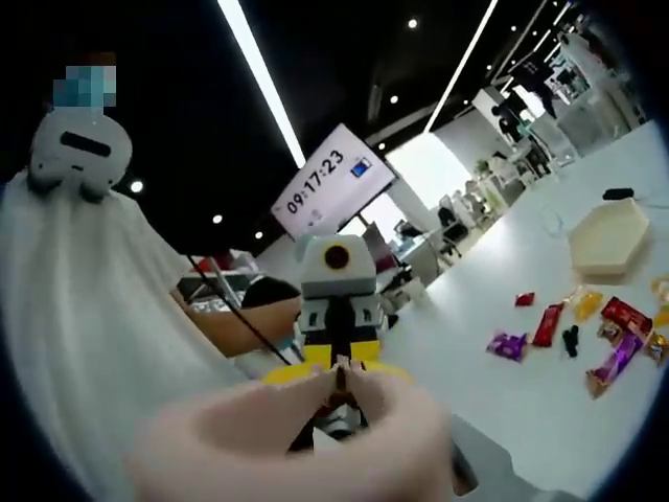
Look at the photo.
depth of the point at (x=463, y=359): 12.5 in.
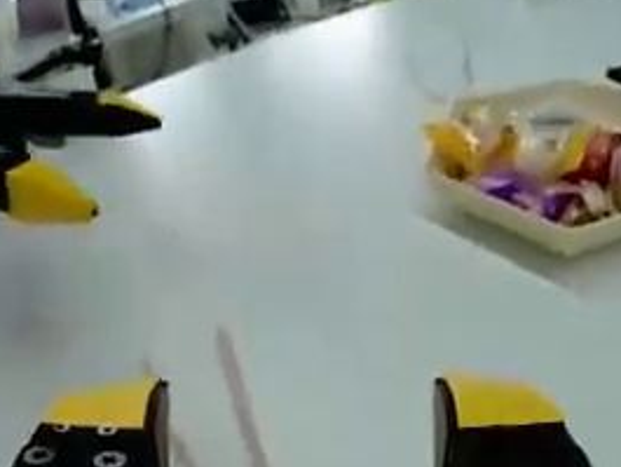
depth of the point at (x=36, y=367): 10.8 in.
